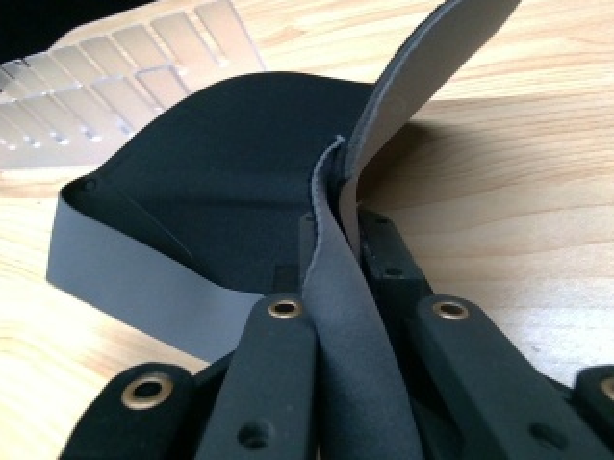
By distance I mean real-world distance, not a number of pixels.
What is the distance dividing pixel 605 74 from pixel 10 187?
1.396 ft

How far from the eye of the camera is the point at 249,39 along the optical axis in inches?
10.22

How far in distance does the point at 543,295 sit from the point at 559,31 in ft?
0.495

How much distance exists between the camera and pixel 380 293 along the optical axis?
0.271 ft

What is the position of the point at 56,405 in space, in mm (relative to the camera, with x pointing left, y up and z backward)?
(113, -79, -189)

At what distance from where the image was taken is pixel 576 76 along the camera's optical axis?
0.618ft

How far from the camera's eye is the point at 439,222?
0.555 feet

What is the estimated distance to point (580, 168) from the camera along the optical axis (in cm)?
15.9

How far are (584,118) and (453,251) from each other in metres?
0.082

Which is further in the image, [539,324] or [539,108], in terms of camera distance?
[539,108]

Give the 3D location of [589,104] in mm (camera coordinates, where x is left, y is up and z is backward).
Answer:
(-120, 53, -175)

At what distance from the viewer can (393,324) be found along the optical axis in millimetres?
81

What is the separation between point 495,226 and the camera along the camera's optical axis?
15.8cm

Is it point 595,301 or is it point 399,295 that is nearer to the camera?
point 399,295

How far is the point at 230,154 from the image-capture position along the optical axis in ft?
0.631

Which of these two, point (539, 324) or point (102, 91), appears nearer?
point (539, 324)

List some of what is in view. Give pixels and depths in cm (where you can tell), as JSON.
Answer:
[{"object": "grey strap", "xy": [355, 316], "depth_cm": 7.1}, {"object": "black mask", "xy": [220, 191]}]
